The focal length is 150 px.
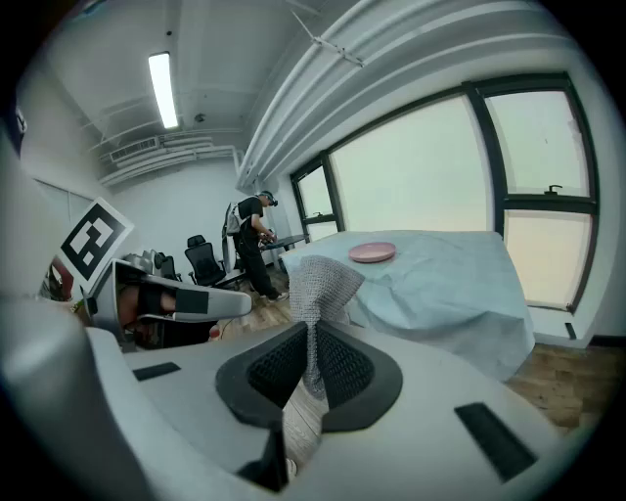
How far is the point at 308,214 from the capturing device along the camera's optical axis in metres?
2.648

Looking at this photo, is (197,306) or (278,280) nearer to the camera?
(197,306)

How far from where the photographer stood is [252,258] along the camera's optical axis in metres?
1.780

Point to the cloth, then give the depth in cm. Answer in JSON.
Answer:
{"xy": [322, 283], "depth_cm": 11.2}

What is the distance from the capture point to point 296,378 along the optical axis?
0.273ft

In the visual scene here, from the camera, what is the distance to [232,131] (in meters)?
2.349

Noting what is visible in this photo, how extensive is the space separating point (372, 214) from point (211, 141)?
3.265m

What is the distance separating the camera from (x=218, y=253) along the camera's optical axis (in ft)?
9.061

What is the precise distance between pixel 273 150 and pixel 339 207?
125.7cm

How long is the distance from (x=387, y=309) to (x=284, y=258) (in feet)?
2.786

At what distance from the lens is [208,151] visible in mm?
2185

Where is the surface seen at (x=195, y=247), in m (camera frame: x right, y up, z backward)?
(-2.116, 0.021, -2.258)

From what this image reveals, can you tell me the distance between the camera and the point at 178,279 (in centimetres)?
219.4

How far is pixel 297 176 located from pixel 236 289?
2373 mm

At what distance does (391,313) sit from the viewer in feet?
1.459

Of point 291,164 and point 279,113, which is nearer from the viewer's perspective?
point 279,113

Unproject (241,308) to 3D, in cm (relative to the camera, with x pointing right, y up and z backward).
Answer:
(-7.2, -6.1, -13.5)
